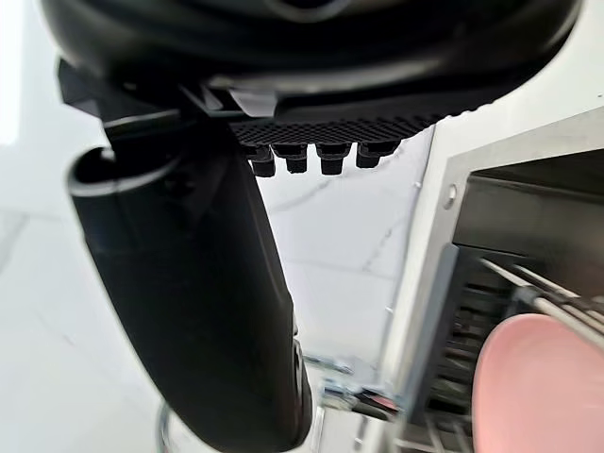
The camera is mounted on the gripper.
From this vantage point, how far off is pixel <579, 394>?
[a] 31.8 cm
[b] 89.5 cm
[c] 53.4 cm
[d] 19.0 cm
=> d
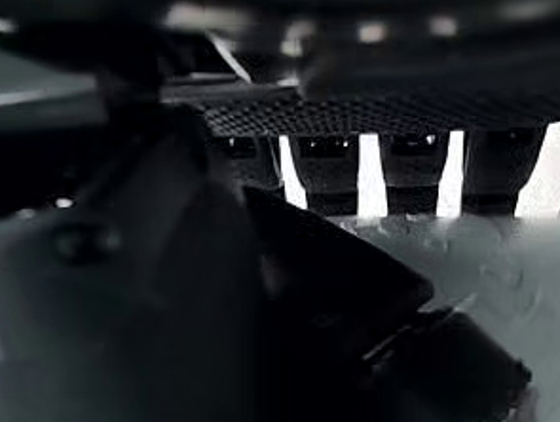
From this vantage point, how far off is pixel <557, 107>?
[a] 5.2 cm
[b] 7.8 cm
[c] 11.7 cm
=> b
